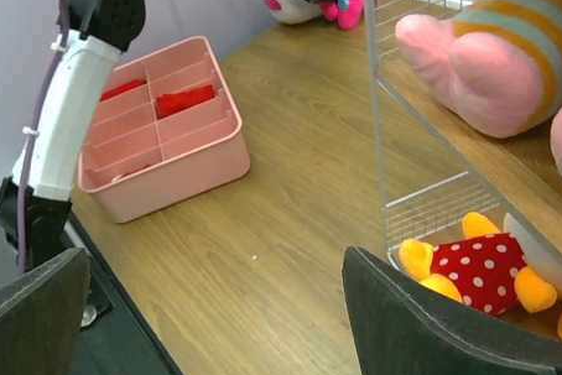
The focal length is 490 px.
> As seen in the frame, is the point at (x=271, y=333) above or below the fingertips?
Below.
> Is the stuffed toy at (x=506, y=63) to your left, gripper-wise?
No.
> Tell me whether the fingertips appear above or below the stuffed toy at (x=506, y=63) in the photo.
Below.
